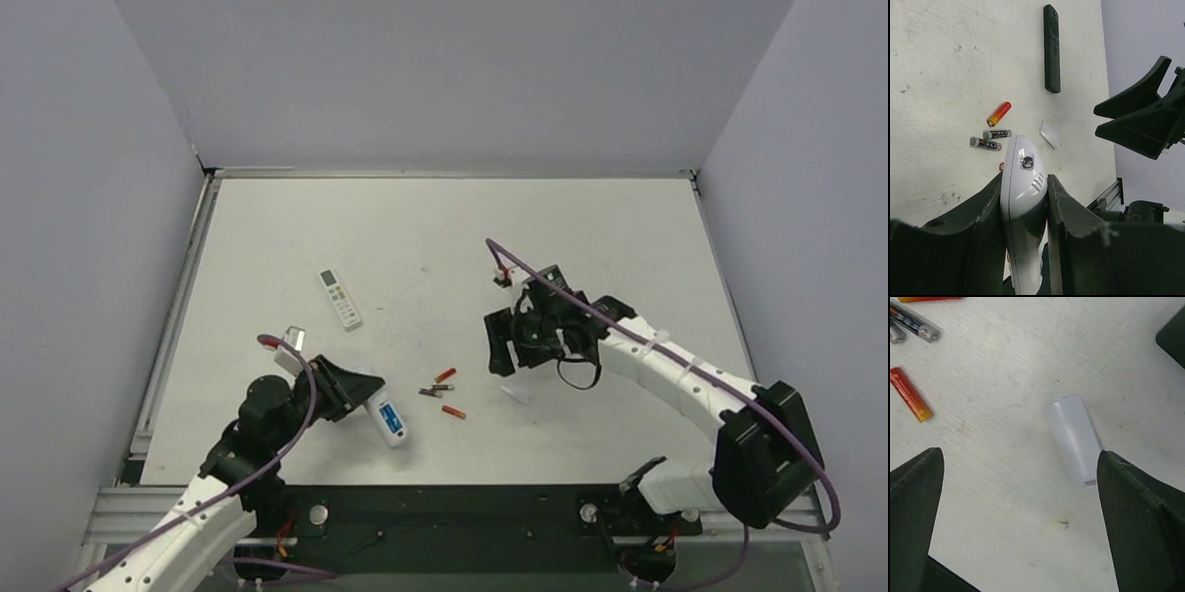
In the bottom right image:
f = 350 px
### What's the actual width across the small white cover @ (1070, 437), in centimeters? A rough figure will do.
~3 cm.

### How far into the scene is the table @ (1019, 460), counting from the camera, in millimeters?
~251 mm.

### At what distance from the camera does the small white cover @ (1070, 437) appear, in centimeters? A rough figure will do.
~24 cm.

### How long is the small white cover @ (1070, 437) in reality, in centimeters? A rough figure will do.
~6 cm.

